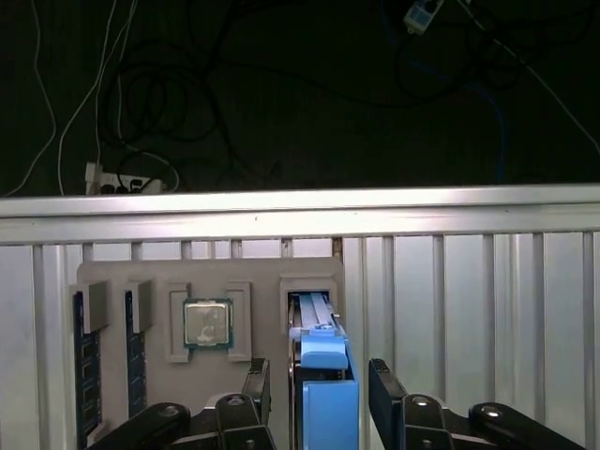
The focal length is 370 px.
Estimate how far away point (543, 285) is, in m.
0.293
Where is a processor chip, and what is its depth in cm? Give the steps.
Pixel: (207, 318)
Edges: (207, 300), (207, 347)
Size in the image = 347 − 300 = 47 px
Physical size ≈ 3.5 cm
Depth = focal length × physical size ÷ size in the image = 370 × 3.5 ÷ 47 = 27.6 cm
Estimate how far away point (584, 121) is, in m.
1.134
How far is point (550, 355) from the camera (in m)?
0.294
